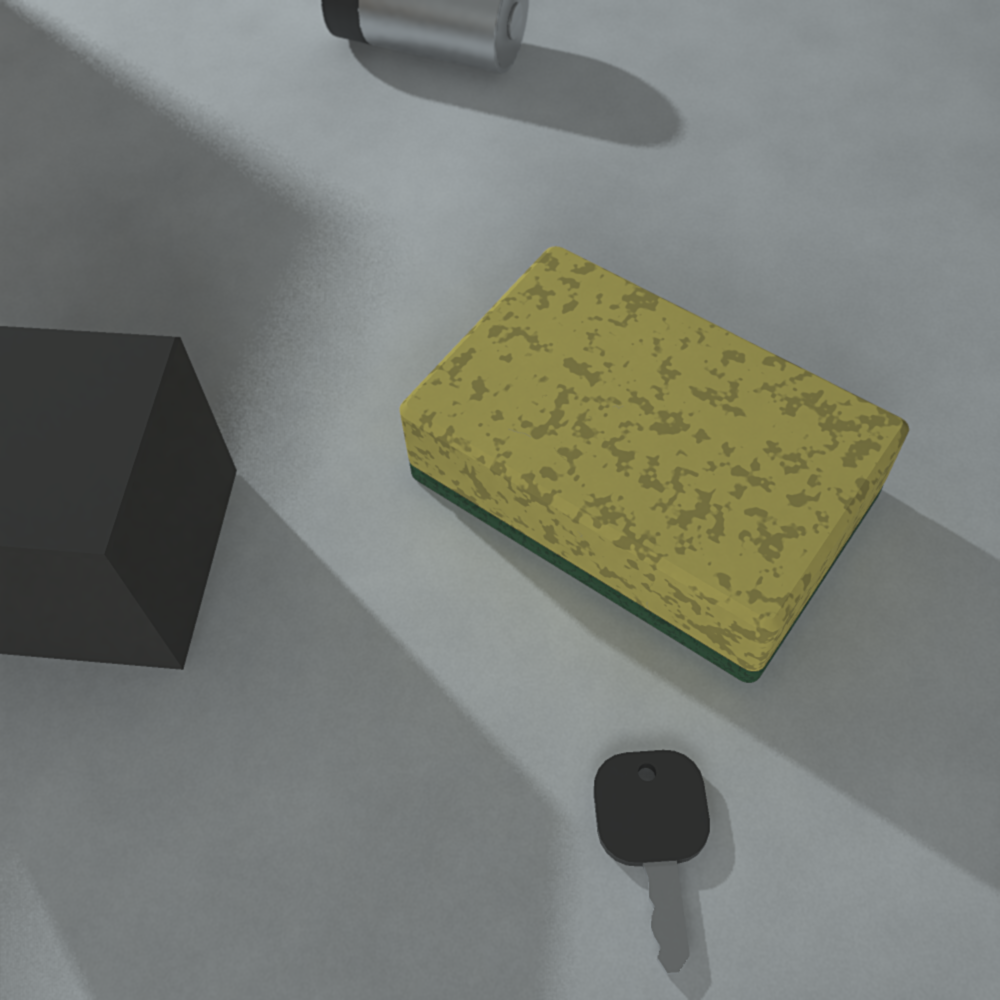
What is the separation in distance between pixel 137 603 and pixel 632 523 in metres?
0.11

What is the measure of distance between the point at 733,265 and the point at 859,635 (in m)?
0.12

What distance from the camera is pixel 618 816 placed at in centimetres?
24.6

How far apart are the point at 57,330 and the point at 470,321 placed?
11.5 cm

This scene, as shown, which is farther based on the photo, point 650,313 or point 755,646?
point 650,313

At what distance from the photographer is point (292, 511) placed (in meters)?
0.29

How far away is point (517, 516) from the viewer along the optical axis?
0.27m

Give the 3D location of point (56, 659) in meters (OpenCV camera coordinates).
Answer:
(-0.107, 0.038, 0.274)

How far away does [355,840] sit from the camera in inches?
9.80

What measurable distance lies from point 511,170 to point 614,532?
15.3 cm

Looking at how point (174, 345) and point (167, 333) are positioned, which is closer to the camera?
point (174, 345)

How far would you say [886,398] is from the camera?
306 mm

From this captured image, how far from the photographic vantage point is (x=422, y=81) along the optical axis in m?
0.38

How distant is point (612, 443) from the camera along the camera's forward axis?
264 millimetres

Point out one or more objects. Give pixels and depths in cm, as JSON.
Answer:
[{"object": "key", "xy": [655, 833], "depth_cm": 24.4}]

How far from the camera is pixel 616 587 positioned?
0.27 meters

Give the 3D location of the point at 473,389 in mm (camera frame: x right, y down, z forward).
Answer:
(-6, -27, 274)

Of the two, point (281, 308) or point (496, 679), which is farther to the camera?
point (281, 308)
